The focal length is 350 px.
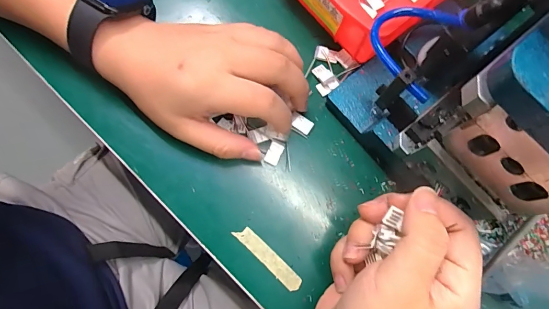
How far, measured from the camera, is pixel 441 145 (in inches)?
8.59

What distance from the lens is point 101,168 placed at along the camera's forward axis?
48.7 centimetres

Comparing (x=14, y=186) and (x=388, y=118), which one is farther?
(x=14, y=186)

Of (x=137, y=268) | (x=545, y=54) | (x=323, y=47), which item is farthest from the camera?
(x=137, y=268)

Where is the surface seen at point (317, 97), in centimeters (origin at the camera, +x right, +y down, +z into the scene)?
(3.8, -5.0, 30.7)

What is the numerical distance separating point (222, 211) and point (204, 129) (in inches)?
2.65

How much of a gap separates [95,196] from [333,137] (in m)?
0.347

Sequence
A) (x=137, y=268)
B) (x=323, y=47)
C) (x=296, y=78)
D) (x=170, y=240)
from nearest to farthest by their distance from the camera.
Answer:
(x=296, y=78), (x=323, y=47), (x=137, y=268), (x=170, y=240)

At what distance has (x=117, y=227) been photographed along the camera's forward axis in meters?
0.483

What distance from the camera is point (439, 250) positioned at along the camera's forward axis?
0.595 ft

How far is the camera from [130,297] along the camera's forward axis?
42.8 centimetres

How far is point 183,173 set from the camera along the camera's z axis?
289 mm

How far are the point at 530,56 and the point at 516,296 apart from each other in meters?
0.211

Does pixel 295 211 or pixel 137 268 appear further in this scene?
pixel 137 268

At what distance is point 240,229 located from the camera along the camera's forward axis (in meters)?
0.278

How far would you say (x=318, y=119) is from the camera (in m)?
0.300

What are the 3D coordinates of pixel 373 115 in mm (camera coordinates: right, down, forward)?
(80, -32, 285)

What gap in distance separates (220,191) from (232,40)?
0.385 feet

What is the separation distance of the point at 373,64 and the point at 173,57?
0.534 ft

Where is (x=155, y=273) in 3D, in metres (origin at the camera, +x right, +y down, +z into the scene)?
(-0.160, 0.160, 0.472)

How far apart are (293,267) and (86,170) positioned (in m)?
0.353

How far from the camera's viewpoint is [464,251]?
19.7 centimetres
